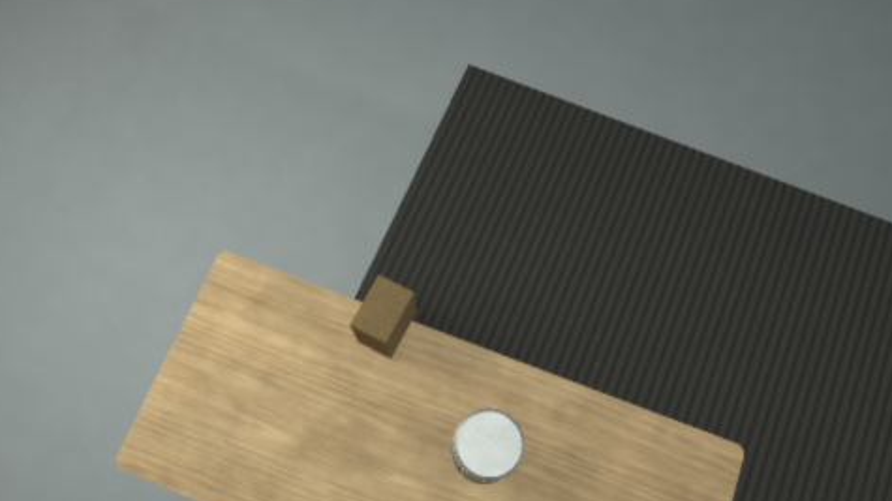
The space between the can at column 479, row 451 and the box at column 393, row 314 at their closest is 11.9 cm.
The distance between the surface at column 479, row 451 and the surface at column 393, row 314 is 17.9 cm.
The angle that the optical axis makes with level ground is 70°.
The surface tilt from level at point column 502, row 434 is 0°.
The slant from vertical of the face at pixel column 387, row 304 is 90°.
